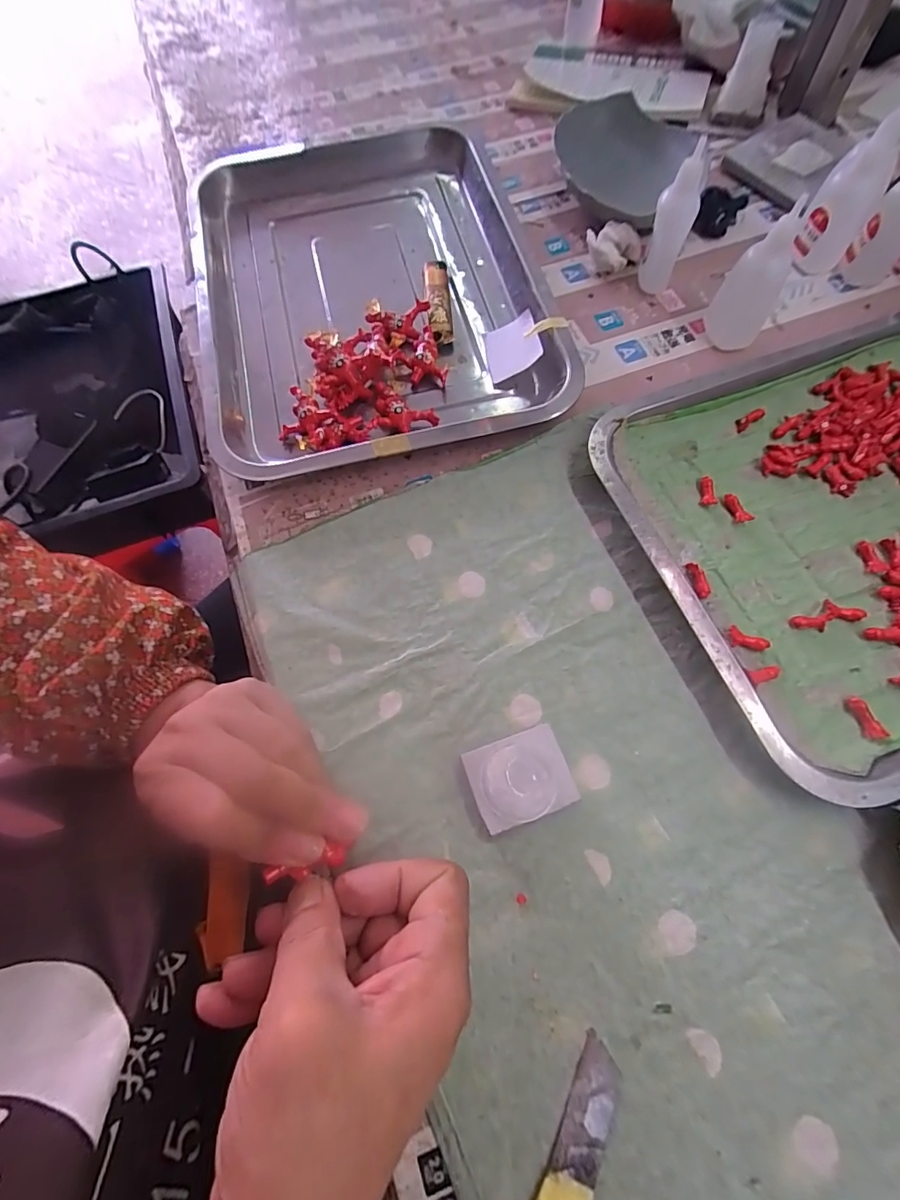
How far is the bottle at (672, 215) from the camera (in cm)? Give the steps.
Endpoints: (700, 136), (656, 295)
Real span: about 12.2 cm
Apparent span = sqrt((700 - 656)^2 + (295 - 136)^2) = 165 px
Focal length: about 480 px
Depth = focal length * real span / apparent span = 480 * 12.2 / 165 = 35.5 cm
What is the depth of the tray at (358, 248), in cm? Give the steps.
Endpoints: (204, 422), (574, 341)
Real span: about 30.7 cm
Apparent span = sqrt((574 - 204)^2 + (422 - 341)^2) = 379 px
Depth = focal length * real span / apparent span = 480 * 30.7 / 379 = 38.9 cm
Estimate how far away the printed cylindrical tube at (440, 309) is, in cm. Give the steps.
Endpoints: (434, 261), (441, 348)
Real span: about 7.0 cm
Apparent span = sqrt((441 - 434)^2 + (348 - 261)^2) = 87 px
Depth = focal length * real span / apparent span = 480 * 7.0 / 87 = 38.6 cm
